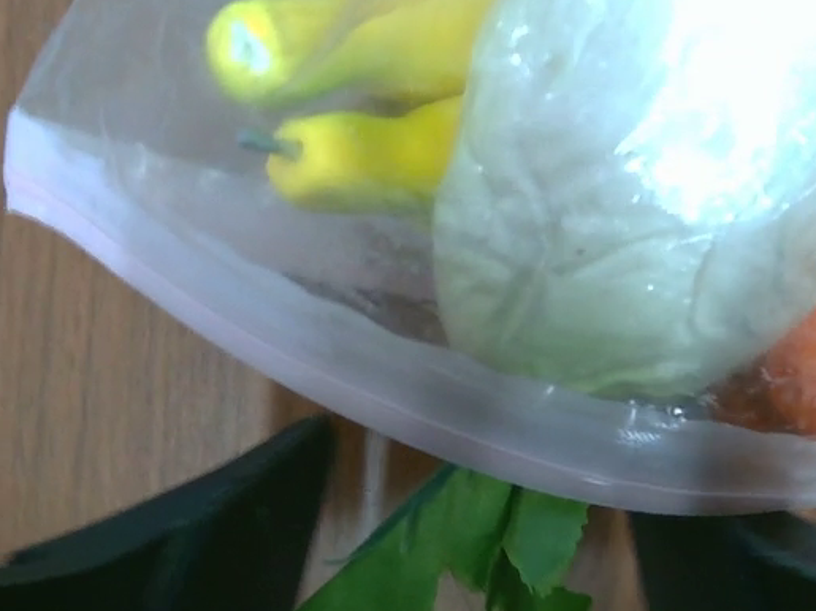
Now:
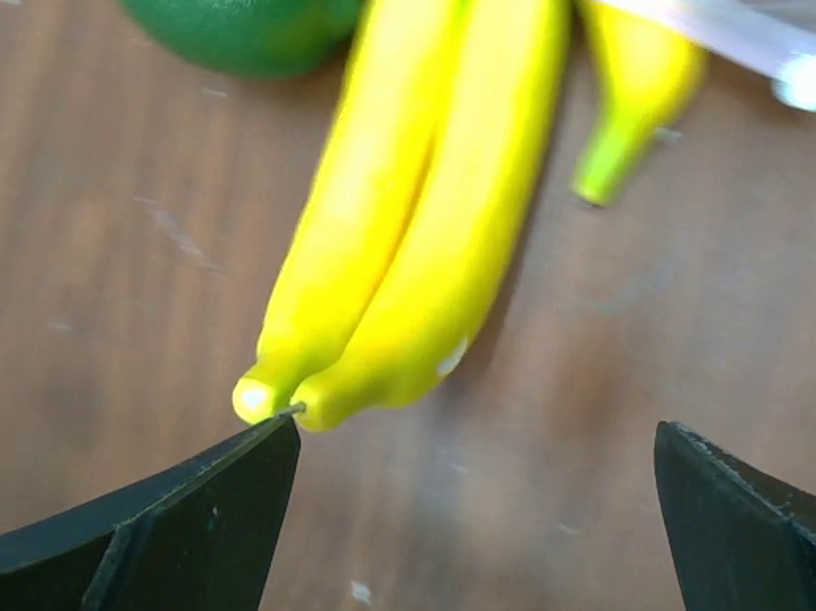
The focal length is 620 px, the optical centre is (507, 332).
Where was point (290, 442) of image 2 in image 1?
on the gripper
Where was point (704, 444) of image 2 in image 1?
on the gripper
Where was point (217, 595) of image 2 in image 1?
on the gripper
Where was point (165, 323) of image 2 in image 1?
out of view
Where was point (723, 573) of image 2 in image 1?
on the gripper
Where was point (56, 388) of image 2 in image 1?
out of view
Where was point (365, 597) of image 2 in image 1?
out of view
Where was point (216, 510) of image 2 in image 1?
on the gripper
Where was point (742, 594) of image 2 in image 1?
on the gripper
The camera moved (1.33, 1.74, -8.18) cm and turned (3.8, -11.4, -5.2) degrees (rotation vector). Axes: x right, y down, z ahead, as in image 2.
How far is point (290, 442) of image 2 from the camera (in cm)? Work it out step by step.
In image 1: it moves with the camera, so can't triangulate
Depth by eye ≈ 14.5 cm
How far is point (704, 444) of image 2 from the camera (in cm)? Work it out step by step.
In image 1: it moves with the camera, so can't triangulate
Depth by eye ≈ 12.4 cm
